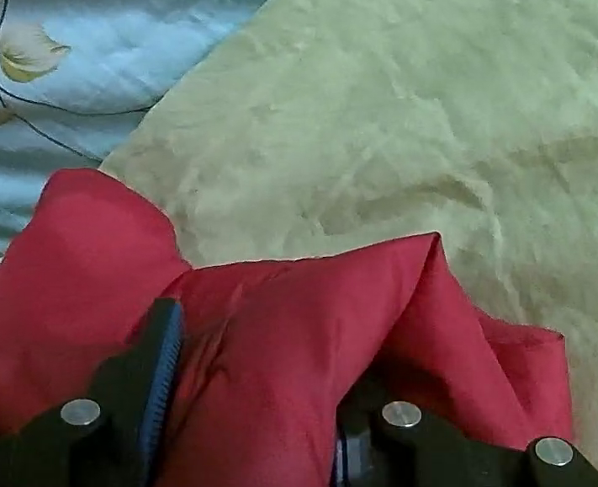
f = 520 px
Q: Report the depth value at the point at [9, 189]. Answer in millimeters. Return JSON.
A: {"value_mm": 280}
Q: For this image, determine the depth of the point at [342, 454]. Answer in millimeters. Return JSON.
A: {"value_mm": 82}
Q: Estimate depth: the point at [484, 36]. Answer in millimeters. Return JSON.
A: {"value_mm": 163}
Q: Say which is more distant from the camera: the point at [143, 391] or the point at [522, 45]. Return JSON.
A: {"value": "point at [522, 45]"}
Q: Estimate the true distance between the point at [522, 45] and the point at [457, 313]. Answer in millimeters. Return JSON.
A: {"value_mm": 100}
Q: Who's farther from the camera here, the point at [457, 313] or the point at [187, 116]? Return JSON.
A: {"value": "point at [187, 116]"}
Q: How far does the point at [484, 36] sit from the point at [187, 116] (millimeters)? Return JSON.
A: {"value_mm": 140}
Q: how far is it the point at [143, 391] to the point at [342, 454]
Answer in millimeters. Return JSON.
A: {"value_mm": 36}
